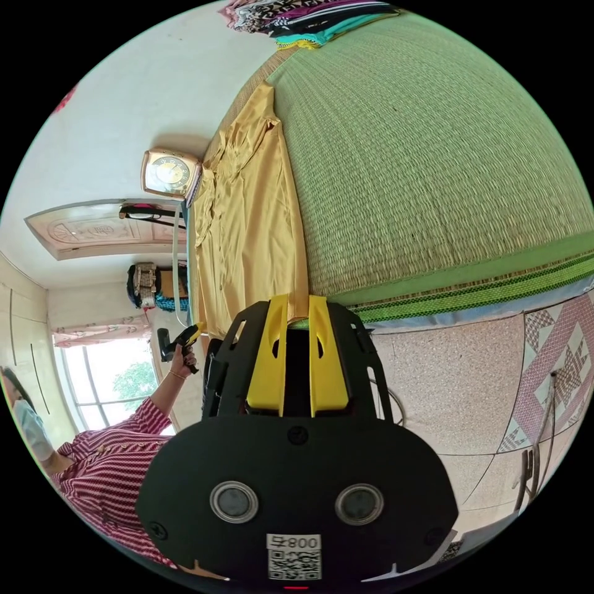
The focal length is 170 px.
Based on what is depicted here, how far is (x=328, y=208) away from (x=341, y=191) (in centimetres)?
2.5

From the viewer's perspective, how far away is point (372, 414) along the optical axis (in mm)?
54

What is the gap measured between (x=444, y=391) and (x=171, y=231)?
93.25 inches

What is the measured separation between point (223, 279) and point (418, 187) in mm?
436

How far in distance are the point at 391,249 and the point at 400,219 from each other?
28mm

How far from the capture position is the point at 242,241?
0.336 m

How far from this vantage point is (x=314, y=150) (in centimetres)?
18.9

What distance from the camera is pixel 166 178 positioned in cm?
71.5

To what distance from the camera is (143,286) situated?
1.592 m

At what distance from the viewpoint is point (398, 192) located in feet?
0.399

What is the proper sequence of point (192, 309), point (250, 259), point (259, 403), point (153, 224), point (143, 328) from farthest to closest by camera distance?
point (143, 328) > point (153, 224) > point (192, 309) > point (250, 259) > point (259, 403)

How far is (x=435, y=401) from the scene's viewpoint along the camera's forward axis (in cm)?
51.3

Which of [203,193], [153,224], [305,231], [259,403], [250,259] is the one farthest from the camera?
[153,224]

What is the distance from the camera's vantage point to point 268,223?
265mm

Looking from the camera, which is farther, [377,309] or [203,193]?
[203,193]

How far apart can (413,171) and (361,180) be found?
55 mm

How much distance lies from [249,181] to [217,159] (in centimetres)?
33.4

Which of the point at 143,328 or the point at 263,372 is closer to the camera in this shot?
the point at 263,372

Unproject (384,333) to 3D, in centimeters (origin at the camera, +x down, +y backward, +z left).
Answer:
(13.8, -68.3, -36.5)

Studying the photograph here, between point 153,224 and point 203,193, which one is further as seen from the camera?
point 153,224

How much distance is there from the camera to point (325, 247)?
18.7 cm

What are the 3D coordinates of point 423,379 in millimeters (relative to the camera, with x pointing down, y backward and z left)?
(316, -556, -505)

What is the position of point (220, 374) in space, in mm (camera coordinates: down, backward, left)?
(32, -68, 35)
